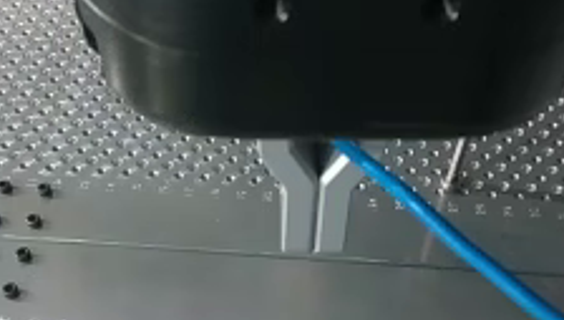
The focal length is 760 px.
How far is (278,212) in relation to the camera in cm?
56.6

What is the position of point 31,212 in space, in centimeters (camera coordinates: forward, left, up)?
(55.4, 18.4, -3.9)

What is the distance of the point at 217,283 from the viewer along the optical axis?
0.52m

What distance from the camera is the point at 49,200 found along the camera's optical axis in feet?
1.85

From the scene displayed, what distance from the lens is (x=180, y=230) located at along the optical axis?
21.66 inches

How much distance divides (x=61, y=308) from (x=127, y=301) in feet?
0.14

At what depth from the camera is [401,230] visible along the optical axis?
1.835ft

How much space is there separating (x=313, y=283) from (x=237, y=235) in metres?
0.07

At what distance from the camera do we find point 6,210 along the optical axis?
0.56 meters

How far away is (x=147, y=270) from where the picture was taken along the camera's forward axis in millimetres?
524

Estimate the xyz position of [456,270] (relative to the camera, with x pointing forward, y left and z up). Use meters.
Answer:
(0.537, -0.122, -0.078)

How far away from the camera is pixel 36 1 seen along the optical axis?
731 millimetres

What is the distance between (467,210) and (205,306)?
21.1 cm

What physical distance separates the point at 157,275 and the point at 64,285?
63 millimetres

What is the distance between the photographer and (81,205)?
56.2 centimetres

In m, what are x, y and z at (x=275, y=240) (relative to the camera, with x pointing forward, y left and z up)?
(0.548, 0.005, -0.058)

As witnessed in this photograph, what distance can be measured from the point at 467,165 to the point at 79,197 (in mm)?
301

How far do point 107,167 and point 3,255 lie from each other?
105 mm
